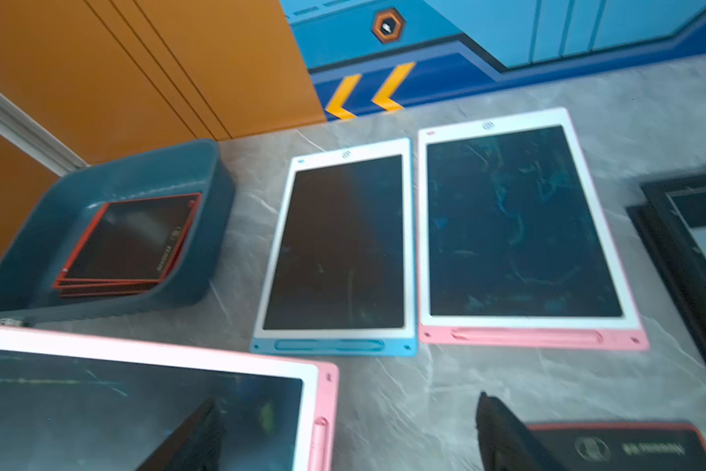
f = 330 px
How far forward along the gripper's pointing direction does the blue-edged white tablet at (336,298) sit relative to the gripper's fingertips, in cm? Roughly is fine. 24 cm.
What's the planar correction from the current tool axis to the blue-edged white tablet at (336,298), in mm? 19 mm to the left / 151 mm down.
